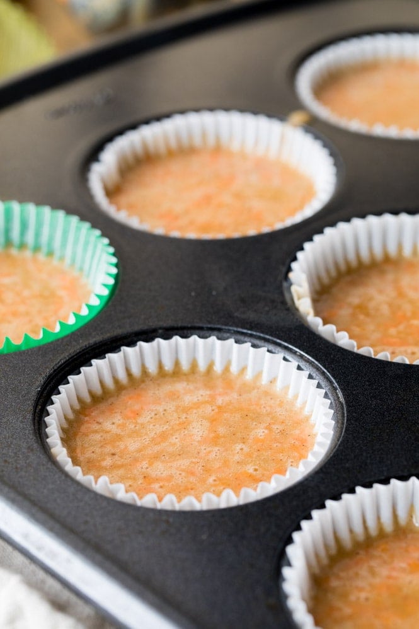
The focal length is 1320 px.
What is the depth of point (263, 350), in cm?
32.3
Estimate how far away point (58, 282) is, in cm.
36.6
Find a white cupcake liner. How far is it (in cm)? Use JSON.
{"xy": [186, 356], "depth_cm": 32.9}
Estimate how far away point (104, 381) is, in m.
0.32
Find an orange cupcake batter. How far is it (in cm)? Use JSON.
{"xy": [189, 433], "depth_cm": 31.2}
